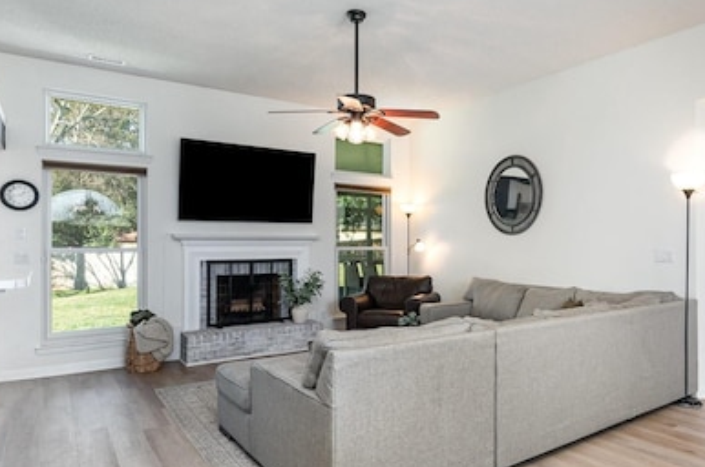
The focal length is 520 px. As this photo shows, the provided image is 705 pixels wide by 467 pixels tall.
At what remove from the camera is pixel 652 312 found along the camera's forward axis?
3595 millimetres

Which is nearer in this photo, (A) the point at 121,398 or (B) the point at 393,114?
(B) the point at 393,114

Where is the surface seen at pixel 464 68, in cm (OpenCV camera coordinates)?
(118, -171, 531)

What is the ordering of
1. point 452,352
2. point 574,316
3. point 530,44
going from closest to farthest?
1. point 452,352
2. point 574,316
3. point 530,44

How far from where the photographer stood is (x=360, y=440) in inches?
91.3

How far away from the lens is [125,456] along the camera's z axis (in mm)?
3460

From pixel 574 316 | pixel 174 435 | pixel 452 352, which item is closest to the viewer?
pixel 452 352

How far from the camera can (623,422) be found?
3.49m

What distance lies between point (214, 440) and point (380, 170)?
4876mm

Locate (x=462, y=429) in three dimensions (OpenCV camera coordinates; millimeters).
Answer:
(582, 1025, 2626)

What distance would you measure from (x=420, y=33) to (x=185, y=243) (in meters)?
3.52

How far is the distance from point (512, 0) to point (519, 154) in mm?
2305

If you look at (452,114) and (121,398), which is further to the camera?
(452,114)

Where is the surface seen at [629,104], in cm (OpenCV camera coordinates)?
(259, -121, 454)

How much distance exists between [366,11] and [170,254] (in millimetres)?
3604

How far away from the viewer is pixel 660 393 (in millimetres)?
3615

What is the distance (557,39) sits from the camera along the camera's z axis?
441 centimetres

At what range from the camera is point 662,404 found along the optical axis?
364 centimetres

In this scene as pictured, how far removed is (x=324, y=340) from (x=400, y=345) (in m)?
0.36

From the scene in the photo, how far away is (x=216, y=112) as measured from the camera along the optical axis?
21.5 feet

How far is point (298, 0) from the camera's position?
404 cm

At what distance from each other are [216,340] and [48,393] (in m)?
1.50

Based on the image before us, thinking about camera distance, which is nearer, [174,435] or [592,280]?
[174,435]
